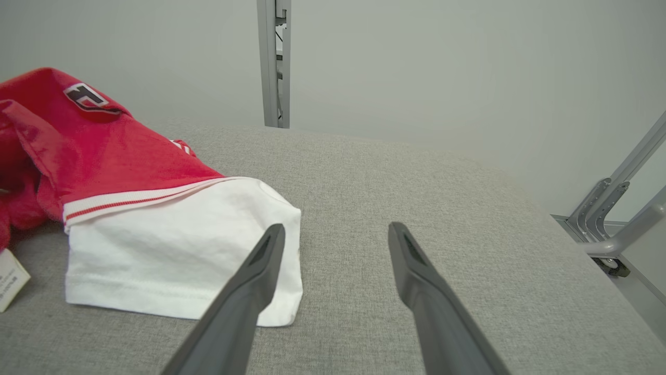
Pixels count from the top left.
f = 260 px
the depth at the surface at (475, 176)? about 14.2 inches
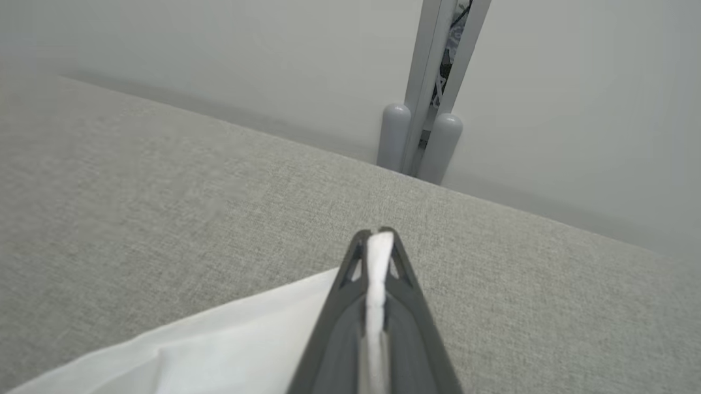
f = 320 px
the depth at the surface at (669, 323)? about 5.5 inches
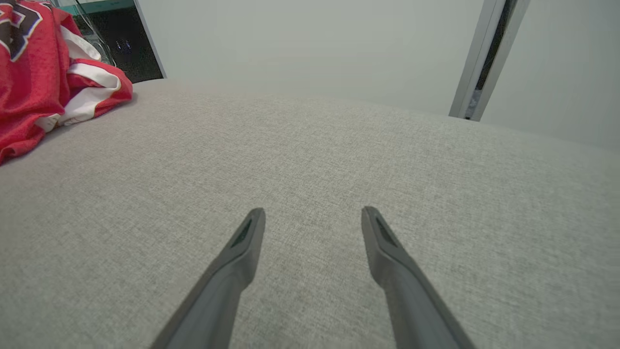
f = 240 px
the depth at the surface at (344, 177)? about 7.0 inches
